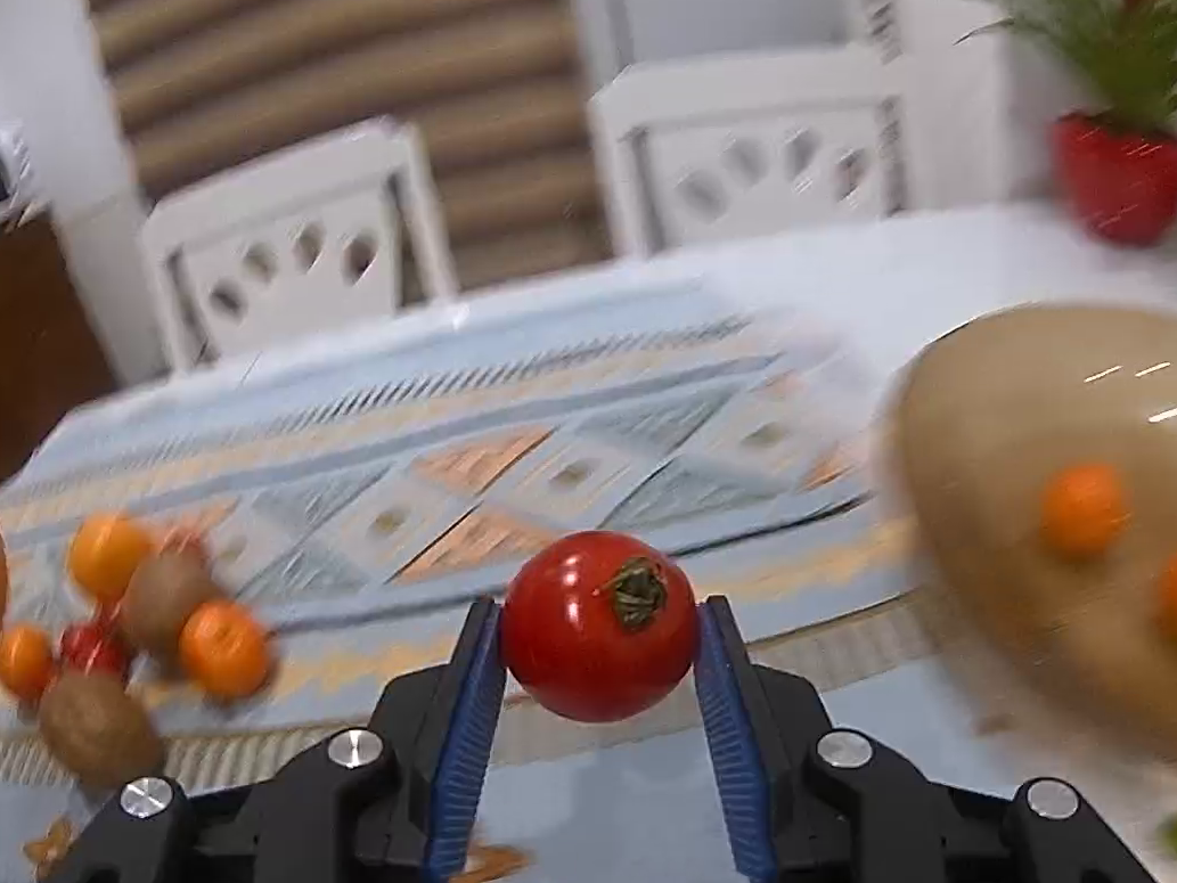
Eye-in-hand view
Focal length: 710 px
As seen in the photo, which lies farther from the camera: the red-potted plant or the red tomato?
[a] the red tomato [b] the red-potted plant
b
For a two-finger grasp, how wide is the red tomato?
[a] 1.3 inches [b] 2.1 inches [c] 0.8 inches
a
